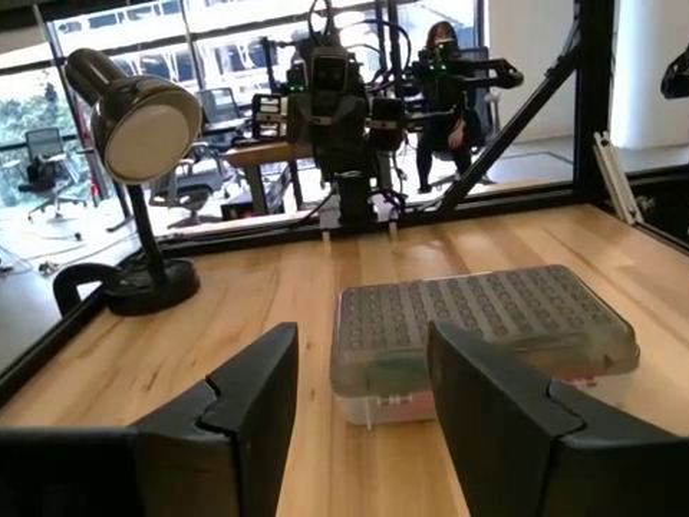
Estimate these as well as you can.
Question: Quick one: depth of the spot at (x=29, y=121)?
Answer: 408.5 centimetres

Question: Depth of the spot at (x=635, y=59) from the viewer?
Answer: 344.3 centimetres

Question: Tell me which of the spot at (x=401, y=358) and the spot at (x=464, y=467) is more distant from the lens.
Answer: the spot at (x=401, y=358)

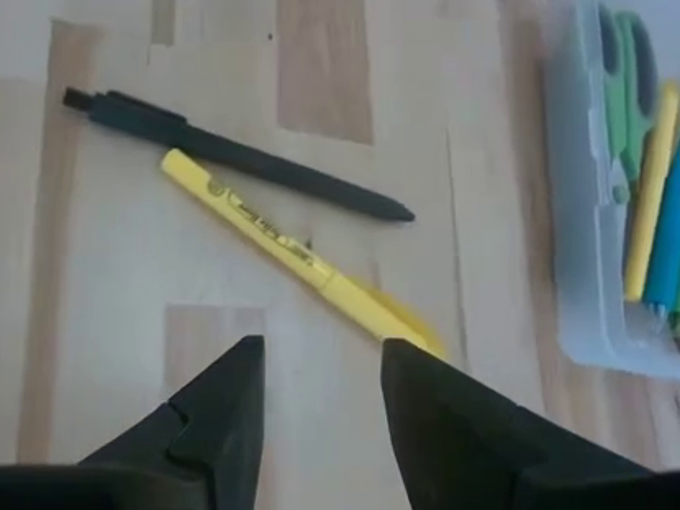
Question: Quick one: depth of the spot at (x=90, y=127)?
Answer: 17.8 centimetres

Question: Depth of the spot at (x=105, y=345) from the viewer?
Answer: 16.6 centimetres

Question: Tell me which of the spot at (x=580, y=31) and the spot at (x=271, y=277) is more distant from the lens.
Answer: the spot at (x=580, y=31)

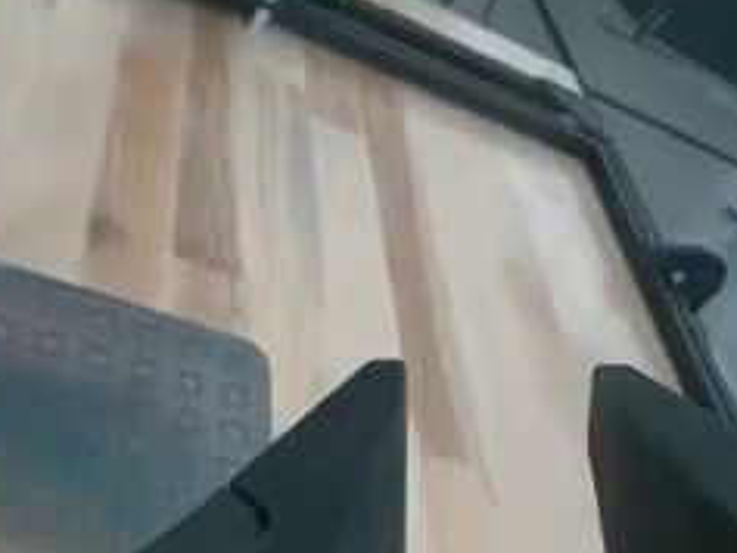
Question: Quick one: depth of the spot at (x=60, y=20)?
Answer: 60.3 centimetres

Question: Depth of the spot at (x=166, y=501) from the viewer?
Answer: 32.6 centimetres

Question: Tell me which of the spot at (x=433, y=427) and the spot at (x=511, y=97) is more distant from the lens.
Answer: the spot at (x=511, y=97)

